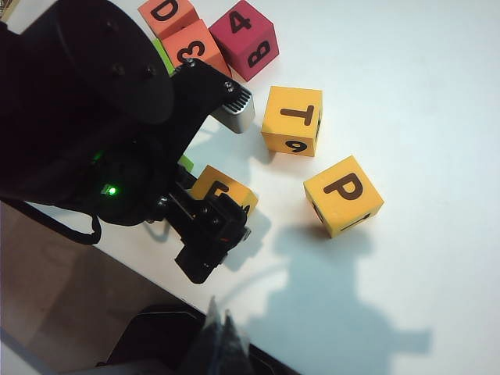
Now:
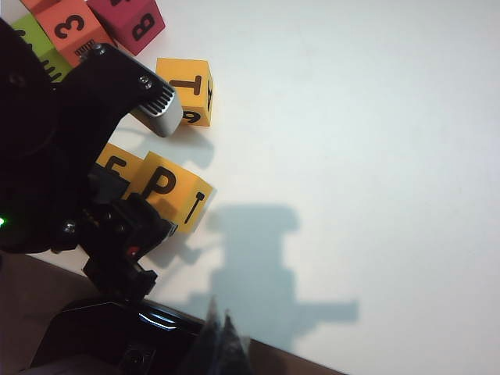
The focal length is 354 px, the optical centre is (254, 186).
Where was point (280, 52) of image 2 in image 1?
[400, 84]
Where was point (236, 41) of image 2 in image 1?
[351, 70]
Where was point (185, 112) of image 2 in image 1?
[291, 142]
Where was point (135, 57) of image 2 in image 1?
[246, 83]
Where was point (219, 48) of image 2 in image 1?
[332, 76]
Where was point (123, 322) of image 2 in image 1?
[195, 335]
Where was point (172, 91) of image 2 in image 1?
moved
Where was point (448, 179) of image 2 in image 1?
out of view
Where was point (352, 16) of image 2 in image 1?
[489, 47]
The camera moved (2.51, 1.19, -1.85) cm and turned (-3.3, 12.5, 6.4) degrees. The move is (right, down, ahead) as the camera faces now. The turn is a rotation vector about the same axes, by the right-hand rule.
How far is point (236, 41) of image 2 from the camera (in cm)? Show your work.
Same point in image 1: (351, 70)
Lens distortion: small
With the camera's turn undone = (351, 70) rotated by (3.3, -12.5, -6.4) degrees = (258, 45)
Disparity in x = 258 - 236 = 22 px
Pixels from centre = 258 - 254 = 4 px
Depth = (focal length * move right - pixels from centre * move ahead) / disparity = (354 * 2.51 - 4 * (-1.85)) / 22 = (888.54 - (-7.4)) / 22 = 895.94 / 22 = 40.7 cm
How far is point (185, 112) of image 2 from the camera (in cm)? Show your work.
Same point in image 1: (291, 142)
Lens distortion: small
With the camera's turn undone = (291, 142) rotated by (3.3, -12.5, -6.4) degrees = (207, 121)
Disparity in x = 207 - 185 = 22 px
Pixels from centre = 207 - 254 = -47 px
Depth = (focal length * move right - pixels from centre * move ahead) / disparity = (354 * 2.51 - (-47) * (-1.85)) / 22 = (888.54 - 86.95) / 22 = 801.59 / 22 = 36.4 cm
